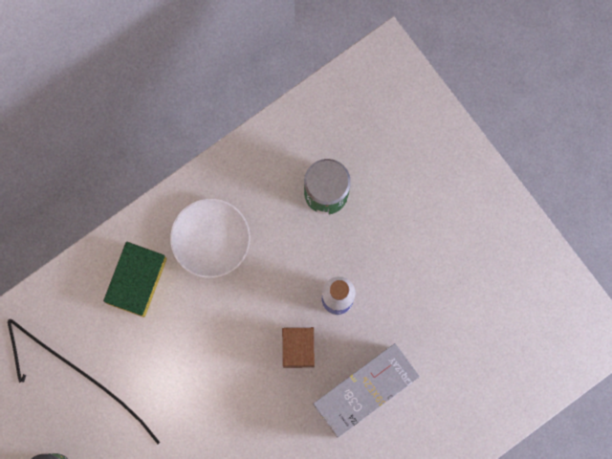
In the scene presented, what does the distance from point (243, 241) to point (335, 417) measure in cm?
33.3

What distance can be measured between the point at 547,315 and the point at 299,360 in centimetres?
41.9

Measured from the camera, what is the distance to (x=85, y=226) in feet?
10.662

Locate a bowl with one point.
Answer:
(210, 238)

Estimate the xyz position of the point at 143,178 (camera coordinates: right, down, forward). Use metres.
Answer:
(-0.374, -0.118, 3.266)

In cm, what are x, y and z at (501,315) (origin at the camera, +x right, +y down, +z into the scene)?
(32.0, 14.0, 231.5)

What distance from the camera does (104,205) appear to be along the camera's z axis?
325.7 centimetres

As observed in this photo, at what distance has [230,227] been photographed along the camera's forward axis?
2331mm

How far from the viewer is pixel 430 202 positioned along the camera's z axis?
234.3 cm

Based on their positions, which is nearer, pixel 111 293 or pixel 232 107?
pixel 111 293

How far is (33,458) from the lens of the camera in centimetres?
218.2

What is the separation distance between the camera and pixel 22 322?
2314 millimetres

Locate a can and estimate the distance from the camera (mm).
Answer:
(326, 186), 2235 mm

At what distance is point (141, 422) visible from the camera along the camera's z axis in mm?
2284

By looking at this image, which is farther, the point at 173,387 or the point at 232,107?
the point at 232,107

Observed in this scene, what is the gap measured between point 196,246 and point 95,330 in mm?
215

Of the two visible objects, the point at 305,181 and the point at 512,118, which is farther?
the point at 512,118

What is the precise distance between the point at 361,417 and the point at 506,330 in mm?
295

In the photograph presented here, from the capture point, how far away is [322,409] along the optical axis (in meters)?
2.199
